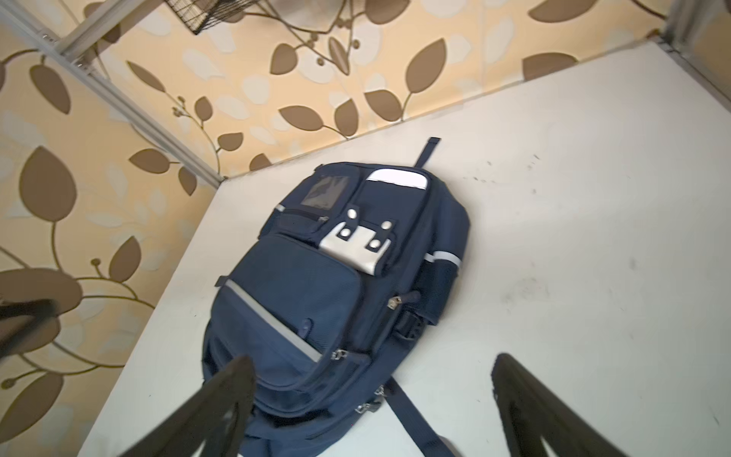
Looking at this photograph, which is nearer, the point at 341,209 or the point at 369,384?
the point at 369,384

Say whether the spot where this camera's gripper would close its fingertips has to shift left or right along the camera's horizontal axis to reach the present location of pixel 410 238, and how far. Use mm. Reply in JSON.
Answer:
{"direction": "right", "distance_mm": 60}

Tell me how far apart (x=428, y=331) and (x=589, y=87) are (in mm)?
490

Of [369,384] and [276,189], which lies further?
[276,189]

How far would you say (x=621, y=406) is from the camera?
0.243m

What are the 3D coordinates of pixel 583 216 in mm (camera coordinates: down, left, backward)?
(-8, -287, -344)

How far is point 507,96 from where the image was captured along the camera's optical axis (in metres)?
0.524

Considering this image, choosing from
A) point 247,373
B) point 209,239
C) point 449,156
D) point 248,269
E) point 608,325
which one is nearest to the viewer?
point 247,373

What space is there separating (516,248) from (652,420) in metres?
0.191

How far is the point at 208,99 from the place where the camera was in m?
0.653

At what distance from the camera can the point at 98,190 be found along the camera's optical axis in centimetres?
61.6

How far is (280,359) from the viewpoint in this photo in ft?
0.969

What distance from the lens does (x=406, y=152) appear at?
55.3 centimetres

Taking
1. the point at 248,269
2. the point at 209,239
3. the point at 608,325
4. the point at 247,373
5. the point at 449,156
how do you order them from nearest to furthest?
the point at 247,373, the point at 608,325, the point at 248,269, the point at 449,156, the point at 209,239

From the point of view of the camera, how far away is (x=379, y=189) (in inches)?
17.38

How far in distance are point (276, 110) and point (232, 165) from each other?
0.284 metres

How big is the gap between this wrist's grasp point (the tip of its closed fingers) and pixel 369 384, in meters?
0.233

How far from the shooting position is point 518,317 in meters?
0.314

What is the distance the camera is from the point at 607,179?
1.174ft

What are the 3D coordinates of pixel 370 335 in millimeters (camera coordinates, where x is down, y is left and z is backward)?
(127, 0, -307)

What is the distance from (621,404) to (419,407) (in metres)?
0.197

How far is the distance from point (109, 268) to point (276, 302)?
1.886ft

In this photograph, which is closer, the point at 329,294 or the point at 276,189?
the point at 329,294

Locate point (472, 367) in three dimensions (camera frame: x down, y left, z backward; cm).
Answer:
(16.2, -12.2, -30.6)

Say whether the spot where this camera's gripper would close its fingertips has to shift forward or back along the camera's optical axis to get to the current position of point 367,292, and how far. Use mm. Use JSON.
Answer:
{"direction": "forward", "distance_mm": 242}

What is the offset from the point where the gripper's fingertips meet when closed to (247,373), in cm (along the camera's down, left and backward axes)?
(0.2, 4.5, 0.0)

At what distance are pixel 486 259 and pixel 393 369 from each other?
191 millimetres
